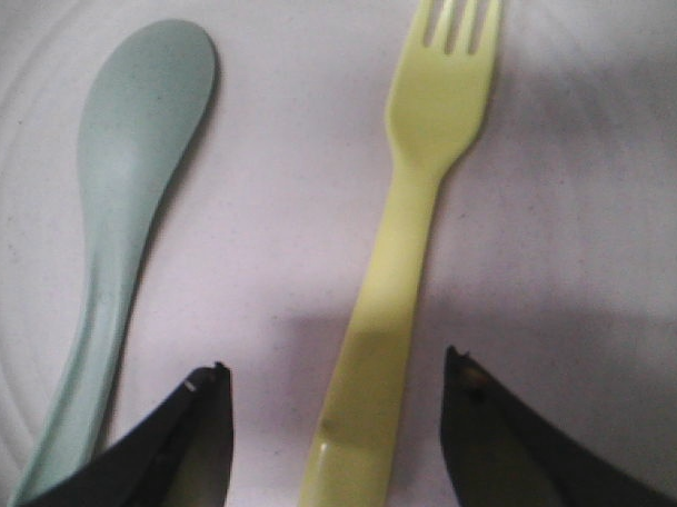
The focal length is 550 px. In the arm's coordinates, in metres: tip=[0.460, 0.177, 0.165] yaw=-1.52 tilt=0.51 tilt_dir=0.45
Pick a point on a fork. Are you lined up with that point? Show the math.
Fork: pixel (441, 80)
Spot straight below the gripper: (358, 387)
Offset right in the image ≈ 0.025 m
Offset up in the image ≈ 0.080 m
Image right, in the arm's axes = (cos(yaw), sin(yaw)) = (cos(-1.52), sin(-1.52)) = (0.051, -0.999)
Image up, in the arm's axes = (-sin(yaw), cos(yaw)) = (0.999, 0.051)
Move = offset right × image right + offset up × image up = 0.025 × (0.051, -0.999) + 0.080 × (0.999, 0.051) = (0.081, -0.021) m
New position = tip + move = (0.460, 0.177) + (0.081, -0.021) = (0.541, 0.156) m
Distance to move = √(0.081² + (-0.021)²) = 0.084 m
Lined up (within 0.02 m)? 0.084 ≥ 0.02, so no
